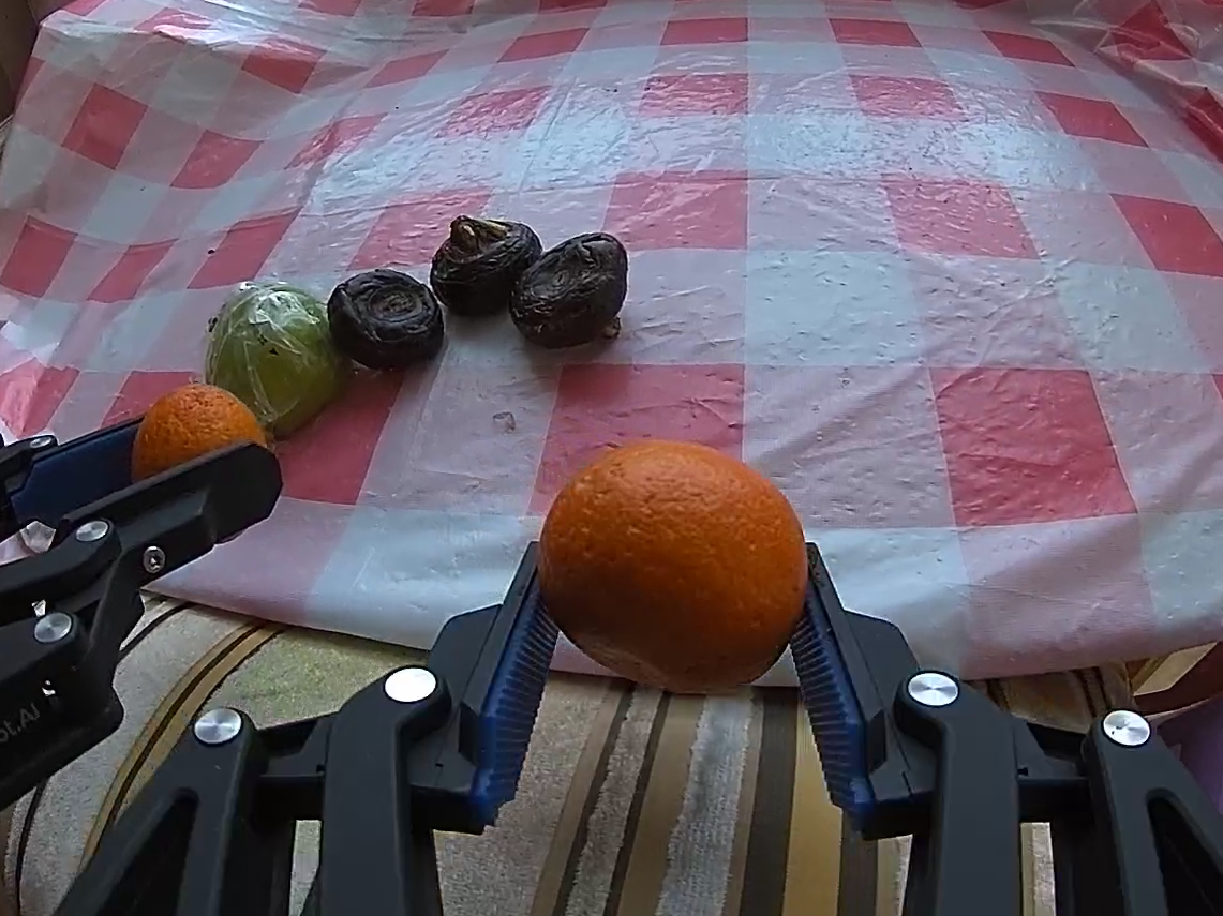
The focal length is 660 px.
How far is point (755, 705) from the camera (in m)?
0.139
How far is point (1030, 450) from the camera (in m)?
0.169
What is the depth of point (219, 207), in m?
0.329
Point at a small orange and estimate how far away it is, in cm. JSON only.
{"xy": [670, 571], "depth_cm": 8.9}
